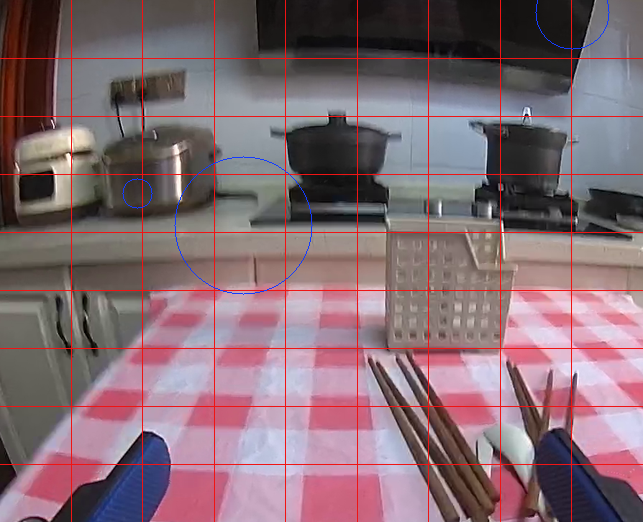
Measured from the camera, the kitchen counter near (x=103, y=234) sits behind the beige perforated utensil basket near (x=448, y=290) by 330 millimetres.
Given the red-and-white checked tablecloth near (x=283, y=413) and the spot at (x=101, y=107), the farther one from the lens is the spot at (x=101, y=107).
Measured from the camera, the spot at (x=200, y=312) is 646 millimetres away.
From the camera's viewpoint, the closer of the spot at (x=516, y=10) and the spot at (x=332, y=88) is the spot at (x=516, y=10).
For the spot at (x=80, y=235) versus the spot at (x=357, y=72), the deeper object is the spot at (x=357, y=72).
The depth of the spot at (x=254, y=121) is 1265 millimetres.
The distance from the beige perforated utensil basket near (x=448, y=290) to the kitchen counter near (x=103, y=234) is 668 millimetres.
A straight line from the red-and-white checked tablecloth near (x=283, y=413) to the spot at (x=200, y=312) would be 306 millimetres long.
